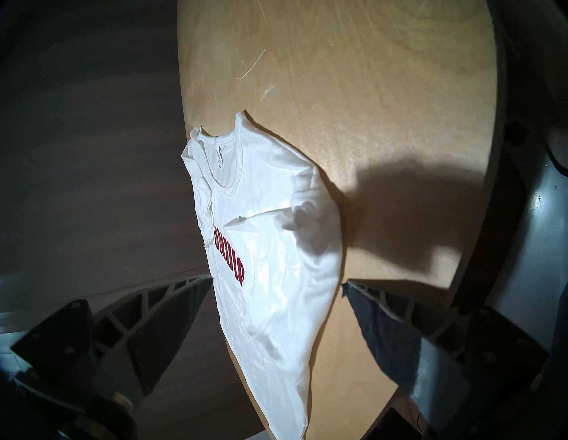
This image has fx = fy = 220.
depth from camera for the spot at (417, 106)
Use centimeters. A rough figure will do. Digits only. 7
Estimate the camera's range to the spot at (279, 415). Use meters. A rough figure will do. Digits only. 0.36
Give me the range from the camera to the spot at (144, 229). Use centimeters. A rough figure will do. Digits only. 102
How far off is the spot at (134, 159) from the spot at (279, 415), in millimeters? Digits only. 1056
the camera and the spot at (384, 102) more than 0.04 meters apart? Yep
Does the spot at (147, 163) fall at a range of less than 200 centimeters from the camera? Yep
